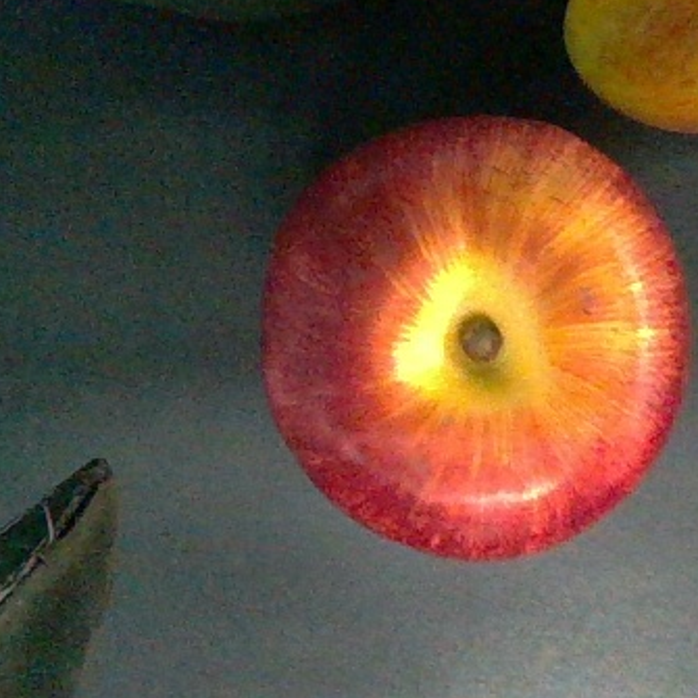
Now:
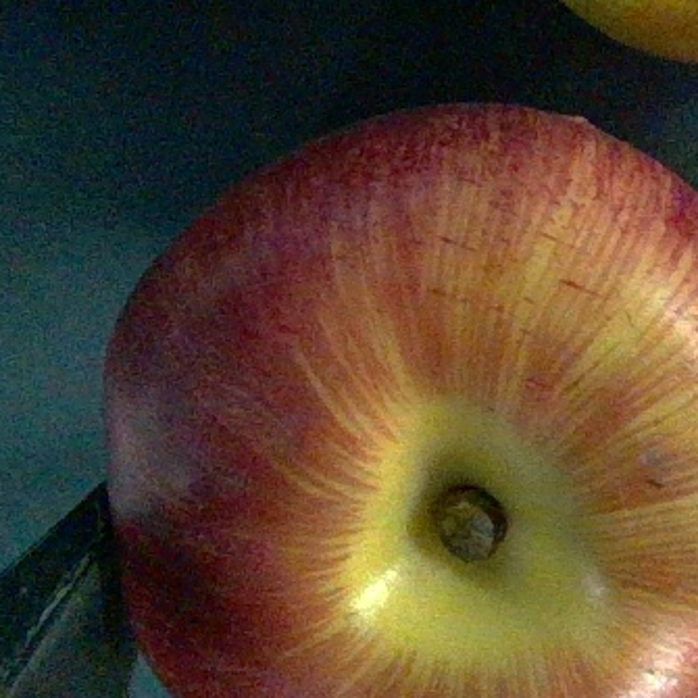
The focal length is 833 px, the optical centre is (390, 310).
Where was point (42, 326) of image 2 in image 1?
[184, 238]
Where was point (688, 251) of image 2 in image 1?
[621, 198]
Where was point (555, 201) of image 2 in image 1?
[553, 159]
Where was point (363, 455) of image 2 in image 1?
[431, 277]
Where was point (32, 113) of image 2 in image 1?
[211, 92]
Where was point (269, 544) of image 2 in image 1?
[372, 315]
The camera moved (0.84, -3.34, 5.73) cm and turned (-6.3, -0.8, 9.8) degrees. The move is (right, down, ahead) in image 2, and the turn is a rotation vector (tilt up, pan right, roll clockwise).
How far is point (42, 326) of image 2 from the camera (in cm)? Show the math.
Match in image 1: (184, 238)
Lens distortion: small
With the camera's turn undone = (184, 238) rotated by (6.3, 0.8, -9.8) degrees = (176, 181)
Shift in y = 181 - 326 = -145 px
Pixels from centre = 181 - 310 = -129 px
Depth = (focal length * move down - pixels from centre * move ahead) / shift = (833 * (-3.34) - (-129) * 5.73) / (-145) = (-2782.22 - (-739.17)) / (-145) = -2043.05 / (-145) = 14.1 cm
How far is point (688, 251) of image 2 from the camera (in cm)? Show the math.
Match in image 1: (621, 198)
Lens distortion: small
With the camera's turn undone = (621, 198) rotated by (6.3, 0.8, -9.8) degrees = (608, 63)
Shift in y = 63 - 251 = -188 px
Pixels from centre = 63 - 310 = -247 px
Depth = (focal length * move down - pixels from centre * move ahead) / shift = (833 * (-3.34) - (-247) * 5.73) / (-188) = (-2782.22 - (-1415.31)) / (-188) = -1366.91 / (-188) = 7.3 cm
